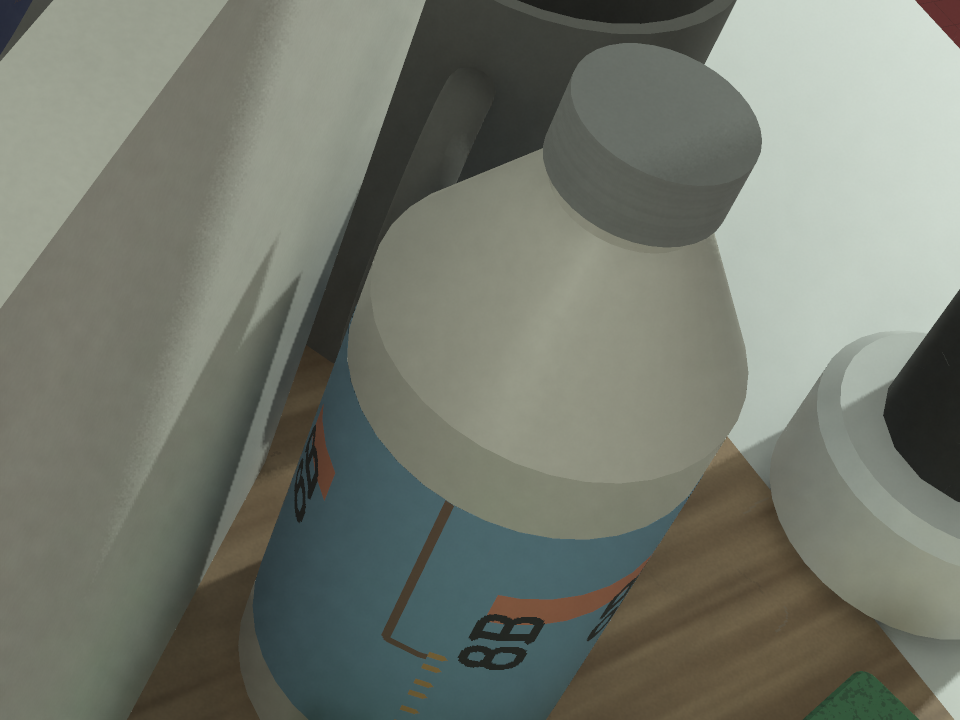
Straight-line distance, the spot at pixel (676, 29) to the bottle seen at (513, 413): 11.3 cm.
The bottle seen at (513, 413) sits 28.3 cm from the camera.
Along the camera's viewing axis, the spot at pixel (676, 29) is 36.2 cm out.
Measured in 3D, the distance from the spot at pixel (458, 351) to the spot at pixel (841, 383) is 16.7 cm.
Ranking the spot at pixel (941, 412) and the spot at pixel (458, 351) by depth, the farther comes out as the spot at pixel (941, 412).
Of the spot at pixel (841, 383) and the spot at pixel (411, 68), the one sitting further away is the spot at pixel (841, 383).
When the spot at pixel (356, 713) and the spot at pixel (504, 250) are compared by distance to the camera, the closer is the spot at pixel (504, 250).
